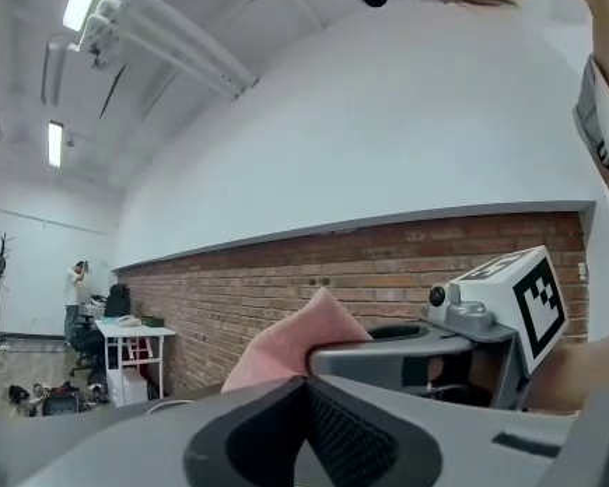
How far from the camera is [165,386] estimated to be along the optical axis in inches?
63.89

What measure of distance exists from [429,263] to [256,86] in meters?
1.842

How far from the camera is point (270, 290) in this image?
1.162m

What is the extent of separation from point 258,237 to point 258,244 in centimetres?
18.7

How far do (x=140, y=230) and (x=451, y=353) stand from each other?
3.281 metres

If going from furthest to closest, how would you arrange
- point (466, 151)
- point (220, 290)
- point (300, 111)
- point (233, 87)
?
point (233, 87) → point (220, 290) → point (300, 111) → point (466, 151)

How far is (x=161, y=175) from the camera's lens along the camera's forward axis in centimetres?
237.5

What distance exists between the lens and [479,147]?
61.7 centimetres

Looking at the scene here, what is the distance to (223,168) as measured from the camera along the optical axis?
1480 mm

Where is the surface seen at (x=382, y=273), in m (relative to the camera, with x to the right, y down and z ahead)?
(0.332, 0.123, 0.860)

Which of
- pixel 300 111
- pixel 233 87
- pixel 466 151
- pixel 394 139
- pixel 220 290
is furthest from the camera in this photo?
pixel 233 87

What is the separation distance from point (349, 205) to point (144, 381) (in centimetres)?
227.9

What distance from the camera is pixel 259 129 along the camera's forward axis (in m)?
1.352

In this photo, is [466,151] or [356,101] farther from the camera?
[356,101]

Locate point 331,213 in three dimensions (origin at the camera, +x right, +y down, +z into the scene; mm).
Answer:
(111, -127, 887)

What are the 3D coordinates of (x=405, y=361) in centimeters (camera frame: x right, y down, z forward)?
(5.9, 6.7, 10.4)

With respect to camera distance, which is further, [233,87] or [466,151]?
[233,87]

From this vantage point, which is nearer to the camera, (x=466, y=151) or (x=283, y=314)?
(x=466, y=151)

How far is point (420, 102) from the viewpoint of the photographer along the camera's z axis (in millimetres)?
776

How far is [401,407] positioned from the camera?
0.202 feet

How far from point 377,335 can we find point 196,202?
176.9cm

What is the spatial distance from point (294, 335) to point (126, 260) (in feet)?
12.274

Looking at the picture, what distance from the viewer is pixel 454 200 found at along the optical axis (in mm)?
632
